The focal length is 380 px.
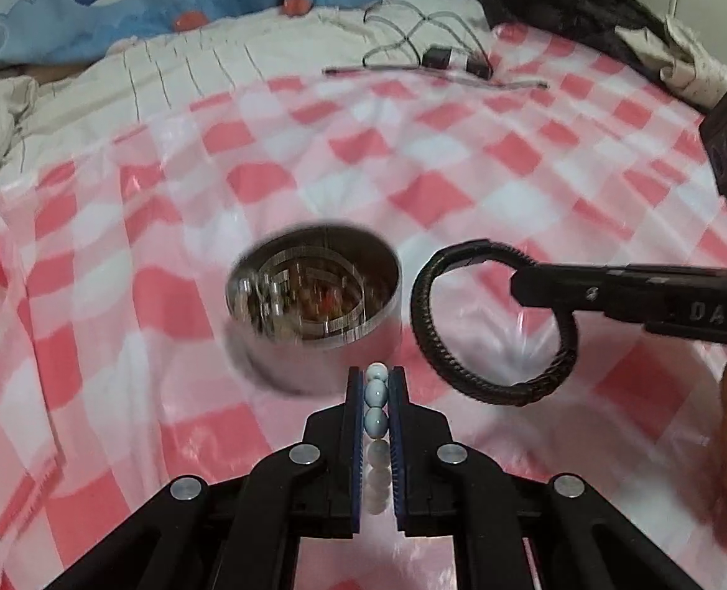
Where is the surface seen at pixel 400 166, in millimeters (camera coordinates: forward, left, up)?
(333, -34, 117)

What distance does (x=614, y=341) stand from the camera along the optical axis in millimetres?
208

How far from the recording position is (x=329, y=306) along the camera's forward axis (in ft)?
0.757

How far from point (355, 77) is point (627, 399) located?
516 millimetres

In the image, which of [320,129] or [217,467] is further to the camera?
[320,129]

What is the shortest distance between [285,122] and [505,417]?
0.383 m

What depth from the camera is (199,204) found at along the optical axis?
30.3cm

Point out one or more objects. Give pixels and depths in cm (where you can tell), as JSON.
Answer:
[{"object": "black bracelet", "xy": [435, 338]}, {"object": "dark garment", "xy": [578, 9], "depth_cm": 51.5}, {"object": "white bead bracelet", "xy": [376, 407]}, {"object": "round metal tin", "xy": [314, 301], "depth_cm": 22.9}]

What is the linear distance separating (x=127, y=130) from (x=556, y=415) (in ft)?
1.700

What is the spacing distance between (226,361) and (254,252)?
0.224 feet

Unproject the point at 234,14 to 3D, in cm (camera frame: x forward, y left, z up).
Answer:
(75.9, 34.0, 72.7)

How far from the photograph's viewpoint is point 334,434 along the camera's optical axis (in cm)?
9.2

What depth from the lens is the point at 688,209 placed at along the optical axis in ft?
0.880

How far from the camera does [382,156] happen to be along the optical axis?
0.348m

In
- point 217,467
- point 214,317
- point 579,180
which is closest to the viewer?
point 217,467

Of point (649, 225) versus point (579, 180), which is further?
point (579, 180)

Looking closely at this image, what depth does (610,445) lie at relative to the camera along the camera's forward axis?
0.164 metres

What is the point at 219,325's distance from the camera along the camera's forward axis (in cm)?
23.5
